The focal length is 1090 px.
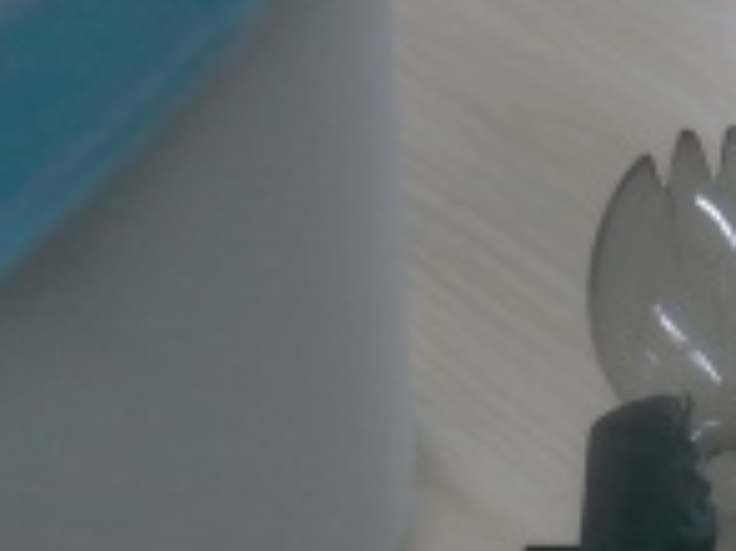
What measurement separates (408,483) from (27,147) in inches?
6.06

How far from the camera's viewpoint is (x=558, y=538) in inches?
12.10

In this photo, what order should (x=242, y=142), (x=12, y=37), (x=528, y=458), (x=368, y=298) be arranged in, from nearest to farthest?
(x=12, y=37) → (x=242, y=142) → (x=368, y=298) → (x=528, y=458)

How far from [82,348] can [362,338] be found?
5.7 centimetres

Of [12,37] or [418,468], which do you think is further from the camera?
[418,468]

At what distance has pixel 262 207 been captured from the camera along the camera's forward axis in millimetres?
203

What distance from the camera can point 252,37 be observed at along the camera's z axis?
0.181 m

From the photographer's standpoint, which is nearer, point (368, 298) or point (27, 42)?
point (27, 42)

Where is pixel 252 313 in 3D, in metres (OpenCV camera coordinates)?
(-0.020, 0.007, 0.215)

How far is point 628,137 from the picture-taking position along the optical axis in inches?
18.04

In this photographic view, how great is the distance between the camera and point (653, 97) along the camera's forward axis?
479mm

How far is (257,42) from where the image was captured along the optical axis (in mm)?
182

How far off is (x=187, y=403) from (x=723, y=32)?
0.385 m

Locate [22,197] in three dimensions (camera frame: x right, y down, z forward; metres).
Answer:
(-0.048, -0.010, 0.175)

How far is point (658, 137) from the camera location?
17.99 inches

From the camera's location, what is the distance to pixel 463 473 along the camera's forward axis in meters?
0.331

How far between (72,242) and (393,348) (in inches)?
3.35

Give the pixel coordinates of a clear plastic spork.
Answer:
[718, 283]
